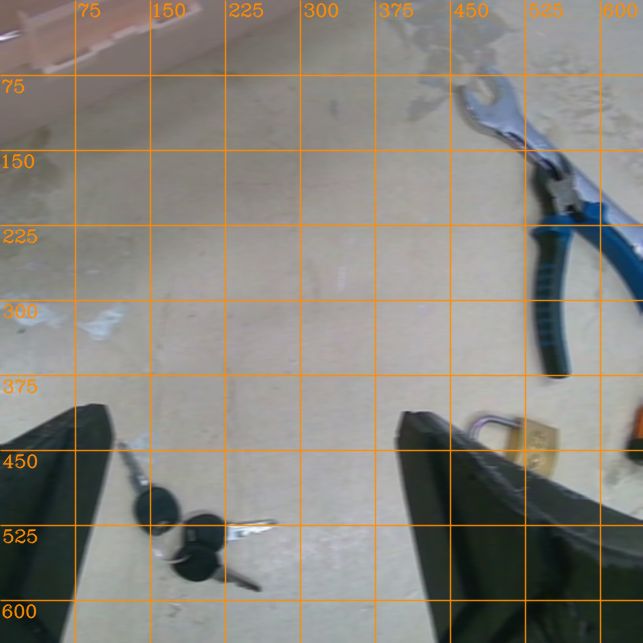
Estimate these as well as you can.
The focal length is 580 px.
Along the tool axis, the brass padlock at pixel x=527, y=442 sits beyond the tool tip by 4.4 inches.
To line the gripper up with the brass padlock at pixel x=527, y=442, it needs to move 6.6 inches to the right.
